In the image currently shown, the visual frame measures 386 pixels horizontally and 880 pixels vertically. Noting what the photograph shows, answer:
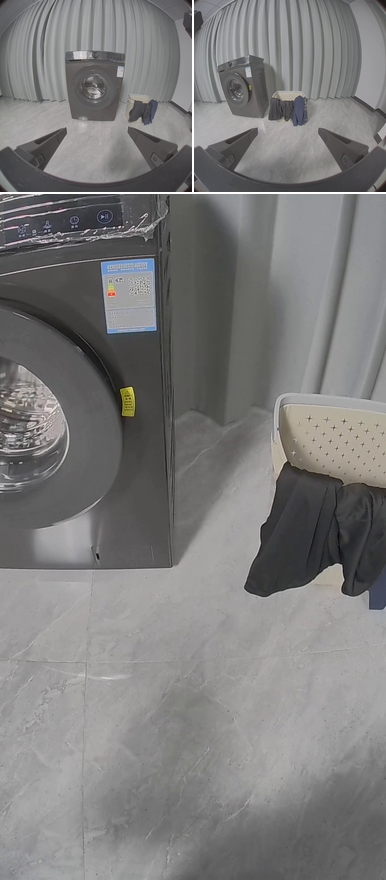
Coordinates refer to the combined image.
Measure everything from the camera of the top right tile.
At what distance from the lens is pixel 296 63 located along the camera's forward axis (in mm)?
1053

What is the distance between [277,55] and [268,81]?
19.81 inches

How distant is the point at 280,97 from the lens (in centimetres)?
94.1

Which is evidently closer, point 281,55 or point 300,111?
point 300,111

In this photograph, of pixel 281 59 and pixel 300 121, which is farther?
pixel 281 59

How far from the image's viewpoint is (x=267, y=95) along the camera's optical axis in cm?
111.8

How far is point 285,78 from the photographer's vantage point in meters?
1.18

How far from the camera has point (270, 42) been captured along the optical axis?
0.90 m

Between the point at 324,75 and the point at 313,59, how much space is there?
1.283 feet

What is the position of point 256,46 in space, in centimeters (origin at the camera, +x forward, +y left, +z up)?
(90.1, 59.5, 89.5)

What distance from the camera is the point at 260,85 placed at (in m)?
0.85

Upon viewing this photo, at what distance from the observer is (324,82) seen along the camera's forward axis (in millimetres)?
1258

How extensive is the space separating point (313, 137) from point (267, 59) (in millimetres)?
1330

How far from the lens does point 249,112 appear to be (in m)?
0.82

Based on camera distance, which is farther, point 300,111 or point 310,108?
point 310,108

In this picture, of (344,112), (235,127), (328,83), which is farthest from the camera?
(328,83)

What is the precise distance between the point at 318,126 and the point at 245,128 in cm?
94.1

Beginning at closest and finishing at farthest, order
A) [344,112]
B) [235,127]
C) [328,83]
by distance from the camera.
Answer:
1. [235,127]
2. [344,112]
3. [328,83]

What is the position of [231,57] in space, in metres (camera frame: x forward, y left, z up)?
(0.919, 1.188, 0.804)

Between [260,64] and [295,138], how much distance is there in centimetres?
103.2

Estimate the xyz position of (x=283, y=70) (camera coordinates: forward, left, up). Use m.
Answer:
(1.143, 0.122, 0.461)

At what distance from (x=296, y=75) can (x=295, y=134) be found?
92.4 centimetres
